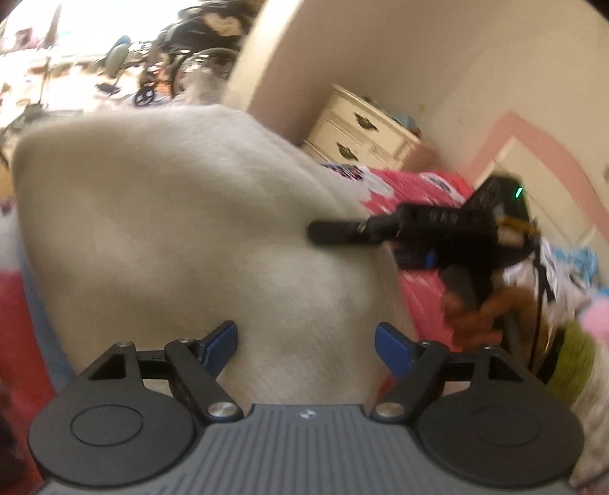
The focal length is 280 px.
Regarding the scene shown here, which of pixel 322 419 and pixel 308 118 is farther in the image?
pixel 308 118

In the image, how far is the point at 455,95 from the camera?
4.000 ft

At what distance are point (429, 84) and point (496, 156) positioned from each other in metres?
0.560

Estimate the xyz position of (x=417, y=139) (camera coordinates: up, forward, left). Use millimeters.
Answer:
(534, 1118, -482)

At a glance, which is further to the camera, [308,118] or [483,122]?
[308,118]

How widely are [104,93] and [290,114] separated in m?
1.208

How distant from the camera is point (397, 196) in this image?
0.568 m

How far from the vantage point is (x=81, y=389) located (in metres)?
0.057

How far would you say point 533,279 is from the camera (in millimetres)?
541

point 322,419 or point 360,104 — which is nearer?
point 322,419

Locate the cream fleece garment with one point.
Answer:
(183, 236)

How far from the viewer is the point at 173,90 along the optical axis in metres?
1.320

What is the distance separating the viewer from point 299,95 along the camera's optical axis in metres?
1.369

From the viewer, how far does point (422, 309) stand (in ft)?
1.109

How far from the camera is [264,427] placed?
5.7cm

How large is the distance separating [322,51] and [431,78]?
63.0 cm

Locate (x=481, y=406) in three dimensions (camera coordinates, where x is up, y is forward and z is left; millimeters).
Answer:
(-37, 57, -44)

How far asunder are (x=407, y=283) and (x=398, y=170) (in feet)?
3.269
